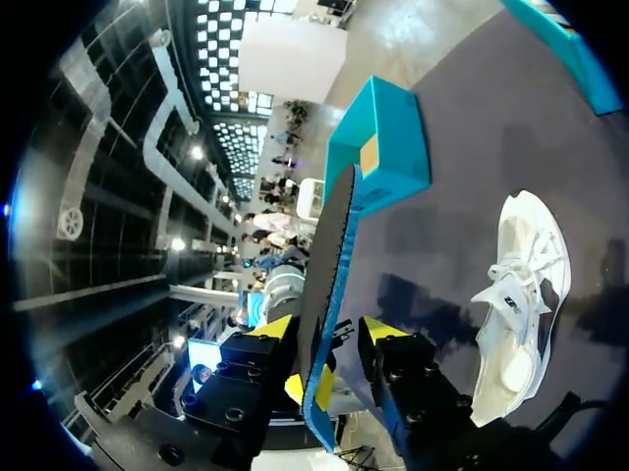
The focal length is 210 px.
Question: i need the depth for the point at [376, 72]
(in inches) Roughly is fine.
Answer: 89 inches

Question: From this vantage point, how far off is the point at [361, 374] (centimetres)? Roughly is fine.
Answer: 58 centimetres

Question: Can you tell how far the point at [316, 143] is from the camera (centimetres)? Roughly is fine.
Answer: 479 centimetres

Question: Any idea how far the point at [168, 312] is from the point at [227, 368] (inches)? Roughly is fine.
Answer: 271 inches

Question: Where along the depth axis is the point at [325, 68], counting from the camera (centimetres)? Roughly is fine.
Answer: 365 centimetres

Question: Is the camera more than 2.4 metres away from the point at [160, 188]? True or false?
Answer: true

